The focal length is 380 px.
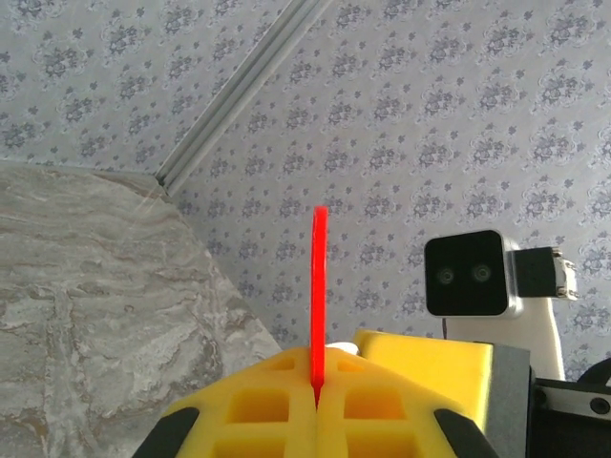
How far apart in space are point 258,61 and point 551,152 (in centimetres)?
53.7

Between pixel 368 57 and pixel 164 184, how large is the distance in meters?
0.503

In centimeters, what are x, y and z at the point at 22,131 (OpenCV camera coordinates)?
(-41.3, -14.1, 53.1)

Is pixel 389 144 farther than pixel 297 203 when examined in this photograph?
No

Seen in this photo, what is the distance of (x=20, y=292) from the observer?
16.32 inches

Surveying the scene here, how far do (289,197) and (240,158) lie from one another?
0.139m

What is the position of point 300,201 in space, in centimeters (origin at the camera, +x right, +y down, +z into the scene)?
(-1.9, -5.4, 73.5)

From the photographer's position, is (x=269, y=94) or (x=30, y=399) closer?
(x=30, y=399)

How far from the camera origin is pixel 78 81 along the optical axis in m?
0.530

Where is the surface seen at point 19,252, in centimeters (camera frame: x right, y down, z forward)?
(-35.0, 2.7, 44.6)

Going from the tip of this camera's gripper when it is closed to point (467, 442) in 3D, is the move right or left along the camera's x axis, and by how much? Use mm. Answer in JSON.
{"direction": "right", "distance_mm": 22}

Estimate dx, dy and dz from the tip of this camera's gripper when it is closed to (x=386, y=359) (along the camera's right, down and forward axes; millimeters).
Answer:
(20, 1, 12)

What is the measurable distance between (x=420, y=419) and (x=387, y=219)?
626 mm

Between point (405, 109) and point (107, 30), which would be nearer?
point (107, 30)

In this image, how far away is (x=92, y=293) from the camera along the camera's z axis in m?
0.479

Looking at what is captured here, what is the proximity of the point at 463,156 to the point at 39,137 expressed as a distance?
2.182ft

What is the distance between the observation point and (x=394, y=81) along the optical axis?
0.654m

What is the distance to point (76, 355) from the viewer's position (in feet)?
1.348

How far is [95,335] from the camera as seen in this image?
0.443 metres

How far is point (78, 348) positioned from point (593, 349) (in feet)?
2.330

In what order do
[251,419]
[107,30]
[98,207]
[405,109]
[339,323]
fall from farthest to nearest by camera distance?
[339,323] → [405,109] → [98,207] → [107,30] → [251,419]

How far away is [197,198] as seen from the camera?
82.8cm

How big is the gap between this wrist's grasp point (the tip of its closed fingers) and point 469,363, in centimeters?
4.5

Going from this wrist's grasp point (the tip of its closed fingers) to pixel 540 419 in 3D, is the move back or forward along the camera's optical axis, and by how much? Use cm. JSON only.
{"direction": "forward", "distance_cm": 5.3}

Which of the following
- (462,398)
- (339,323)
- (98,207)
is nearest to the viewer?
(462,398)

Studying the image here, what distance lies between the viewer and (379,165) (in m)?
0.673

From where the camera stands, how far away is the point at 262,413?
0.240 feet
